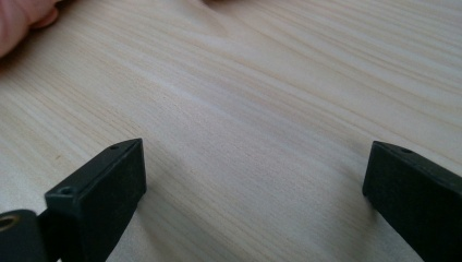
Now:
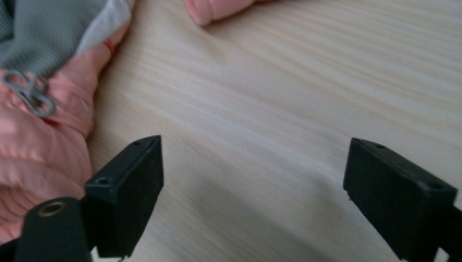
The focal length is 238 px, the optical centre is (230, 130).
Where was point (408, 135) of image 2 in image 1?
[417, 117]
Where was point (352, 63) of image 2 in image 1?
[358, 45]
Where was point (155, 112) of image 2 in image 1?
[146, 79]
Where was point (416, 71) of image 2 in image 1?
[424, 57]
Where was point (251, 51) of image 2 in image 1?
[254, 27]
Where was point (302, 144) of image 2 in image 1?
[306, 119]
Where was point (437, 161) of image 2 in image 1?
[449, 143]
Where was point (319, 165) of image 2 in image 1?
[325, 141]
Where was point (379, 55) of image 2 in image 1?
[386, 39]
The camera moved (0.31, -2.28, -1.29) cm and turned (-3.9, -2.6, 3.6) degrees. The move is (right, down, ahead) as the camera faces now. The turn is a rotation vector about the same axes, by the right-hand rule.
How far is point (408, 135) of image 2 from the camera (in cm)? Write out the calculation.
Match in image 1: (417, 117)
Lens distortion: small
Without the rotation = (417, 117) rotated by (3.9, 2.6, -3.6) degrees = (435, 87)
Parallax in y = 87 - 135 = -48 px
Pixels from centre = 87 - 130 = -43 px
Depth = (focal length × move down - pixels from centre × move ahead) / parallax = (238 × (-2.28) - (-43) × (-1.29)) / (-48) = (-542.64 - 55.47) / (-48) = -598.11 / (-48) = 12.5 cm
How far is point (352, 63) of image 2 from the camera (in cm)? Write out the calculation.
Match in image 1: (358, 45)
Lens distortion: small
Without the rotation = (358, 45) rotated by (3.9, 2.6, -3.6) degrees = (370, 15)
Parallax in y = 15 - 63 = -48 px
Pixels from centre = 15 - 130 = -115 px
Depth = (focal length × move down - pixels from centre × move ahead) / parallax = (238 × (-2.28) - (-115) × (-1.29)) / (-48) = (-542.64 - 148.35) / (-48) = -690.99 / (-48) = 14.4 cm
